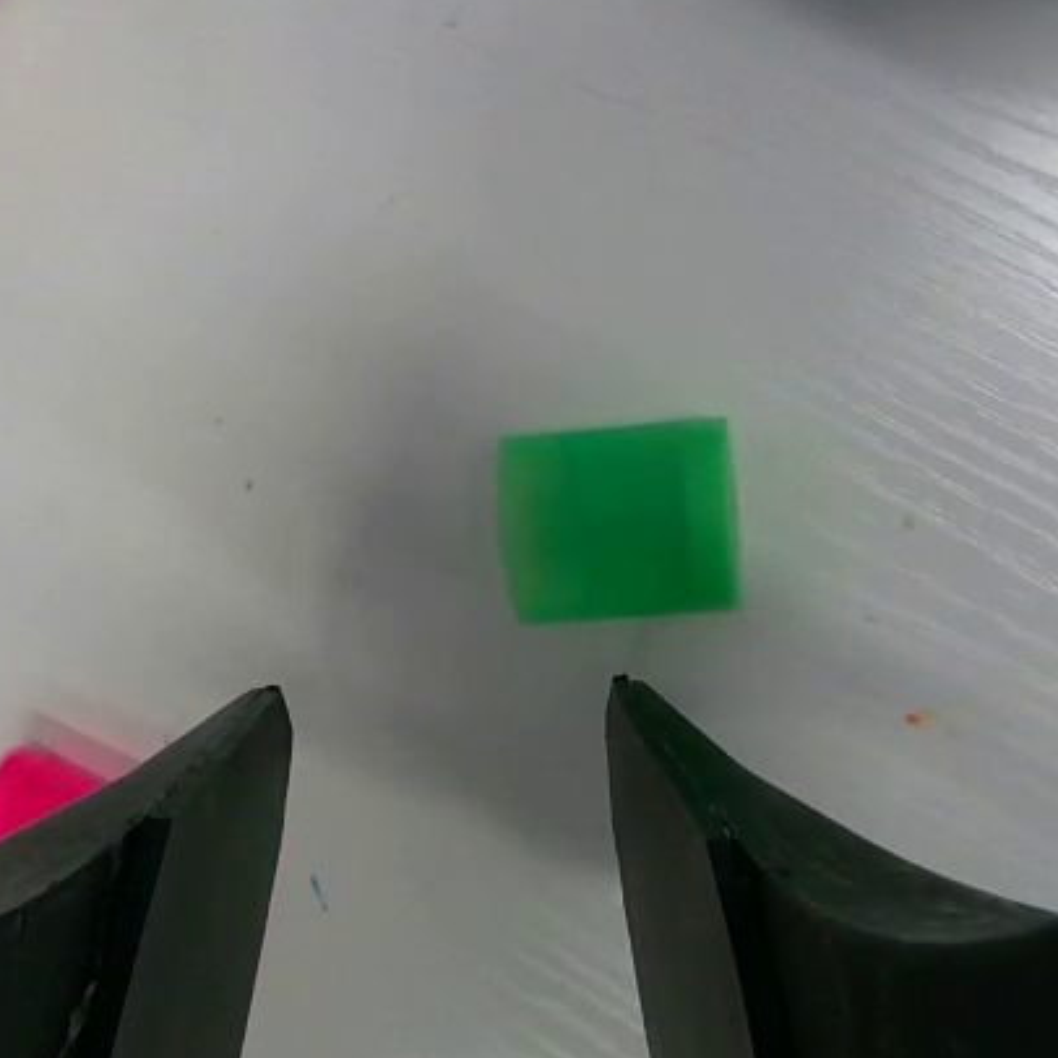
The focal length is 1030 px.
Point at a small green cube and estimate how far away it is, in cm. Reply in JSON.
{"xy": [618, 517], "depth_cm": 14.7}
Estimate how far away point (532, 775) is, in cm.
15.8
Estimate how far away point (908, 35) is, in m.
0.126
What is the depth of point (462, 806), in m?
0.163
